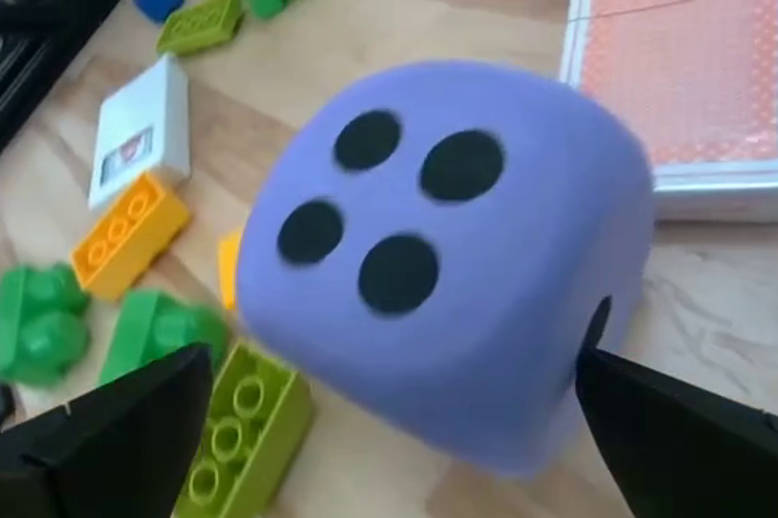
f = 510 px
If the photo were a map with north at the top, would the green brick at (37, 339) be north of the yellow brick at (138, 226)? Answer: no
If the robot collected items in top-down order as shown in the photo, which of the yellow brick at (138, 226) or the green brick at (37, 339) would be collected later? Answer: the green brick
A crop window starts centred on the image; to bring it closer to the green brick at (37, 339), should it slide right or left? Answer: left
